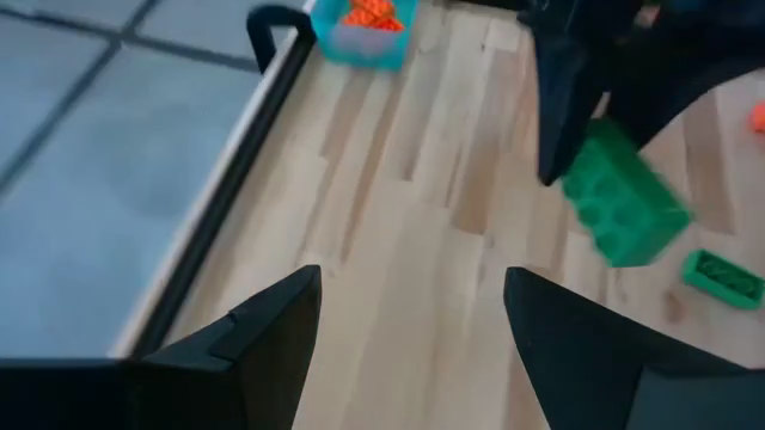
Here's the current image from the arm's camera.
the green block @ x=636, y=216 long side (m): 0.056
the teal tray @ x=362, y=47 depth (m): 0.499
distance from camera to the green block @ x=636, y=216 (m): 0.164
